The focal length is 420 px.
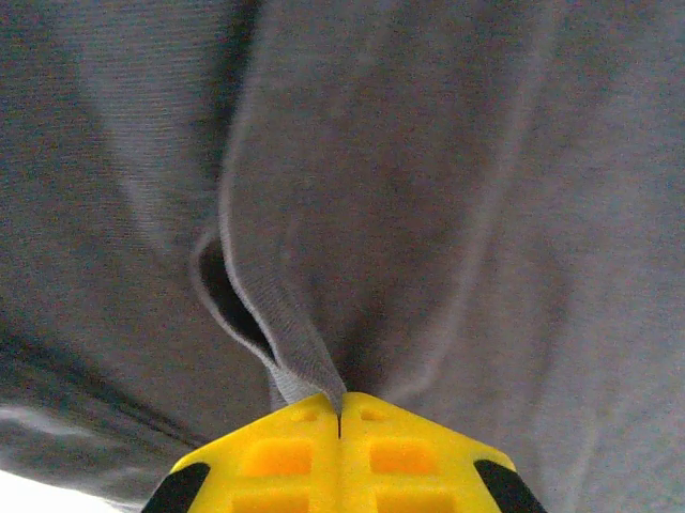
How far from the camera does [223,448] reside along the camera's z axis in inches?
2.62

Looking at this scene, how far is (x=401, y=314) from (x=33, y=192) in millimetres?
90

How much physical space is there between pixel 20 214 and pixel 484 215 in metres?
0.106

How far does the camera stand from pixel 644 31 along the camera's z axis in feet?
0.306

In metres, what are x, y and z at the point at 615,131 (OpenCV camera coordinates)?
(0.071, -0.032, 0.105)

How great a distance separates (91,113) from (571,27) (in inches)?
3.98

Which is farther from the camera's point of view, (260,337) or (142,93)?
(260,337)

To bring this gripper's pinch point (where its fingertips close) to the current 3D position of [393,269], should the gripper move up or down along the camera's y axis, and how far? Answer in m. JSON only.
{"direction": "up", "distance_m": 0.032}

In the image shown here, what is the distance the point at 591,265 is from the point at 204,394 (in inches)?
4.69

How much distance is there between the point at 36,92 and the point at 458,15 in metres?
0.083

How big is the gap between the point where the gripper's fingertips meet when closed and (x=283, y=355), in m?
0.019

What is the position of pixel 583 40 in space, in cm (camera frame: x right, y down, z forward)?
(5.5, -4.9, 9.3)

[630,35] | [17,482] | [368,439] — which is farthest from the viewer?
[17,482]

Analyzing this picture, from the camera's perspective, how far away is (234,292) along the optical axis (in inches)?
3.87

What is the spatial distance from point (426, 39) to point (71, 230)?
0.279 ft

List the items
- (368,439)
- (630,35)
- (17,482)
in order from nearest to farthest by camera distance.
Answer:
(368,439), (630,35), (17,482)

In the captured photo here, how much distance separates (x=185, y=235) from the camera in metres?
0.092

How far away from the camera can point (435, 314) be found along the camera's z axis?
11.8cm

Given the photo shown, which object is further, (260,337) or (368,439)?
(260,337)

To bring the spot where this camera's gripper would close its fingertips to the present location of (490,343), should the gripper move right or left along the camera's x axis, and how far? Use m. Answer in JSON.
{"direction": "right", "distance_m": 0.047}

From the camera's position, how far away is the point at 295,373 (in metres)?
0.096

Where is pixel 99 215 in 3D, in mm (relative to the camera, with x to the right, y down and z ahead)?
(-50, -9, 88)

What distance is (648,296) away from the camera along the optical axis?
0.137m

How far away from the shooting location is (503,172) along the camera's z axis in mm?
104

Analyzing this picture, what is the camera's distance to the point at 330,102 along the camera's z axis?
87 mm

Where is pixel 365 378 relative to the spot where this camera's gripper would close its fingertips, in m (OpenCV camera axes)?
(0.007, -0.001, 0.026)

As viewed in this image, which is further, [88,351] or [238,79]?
[88,351]
